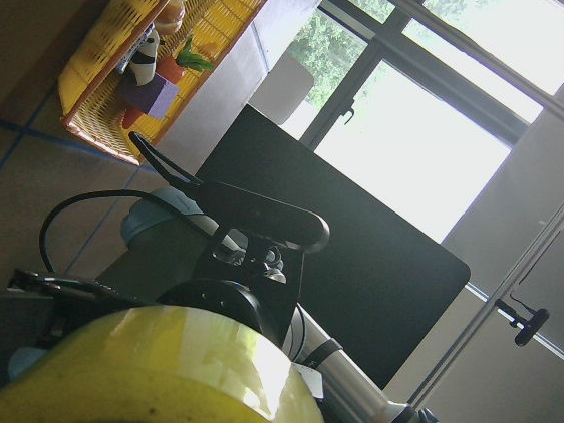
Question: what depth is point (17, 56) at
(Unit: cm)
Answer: 51.5 cm

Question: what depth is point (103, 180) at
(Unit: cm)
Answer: 90.3 cm

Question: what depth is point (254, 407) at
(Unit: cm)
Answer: 10.5 cm

